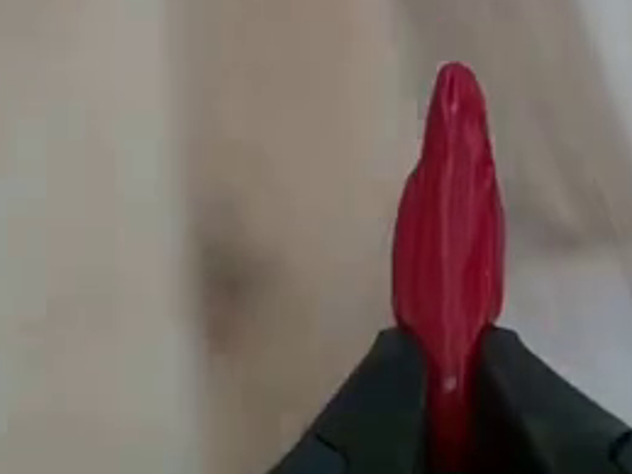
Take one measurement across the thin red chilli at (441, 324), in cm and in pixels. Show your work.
True size ≈ 1.2 cm
Edge pixels: (398, 324), (491, 324)
Size in pixels = 491 − 398 = 93 px
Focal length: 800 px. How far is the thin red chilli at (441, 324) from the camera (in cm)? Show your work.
Depth = focal length × true size ÷ size in pixels = 800 × 1.2 ÷ 93 = 10.3 cm
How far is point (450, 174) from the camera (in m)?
0.108
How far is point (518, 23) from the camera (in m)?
0.150
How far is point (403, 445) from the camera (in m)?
0.071
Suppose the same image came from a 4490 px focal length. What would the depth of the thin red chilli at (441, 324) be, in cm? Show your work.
Depth = focal length × true size ÷ size in pixels = 4490 × 1.2 ÷ 93 = 57.9 cm
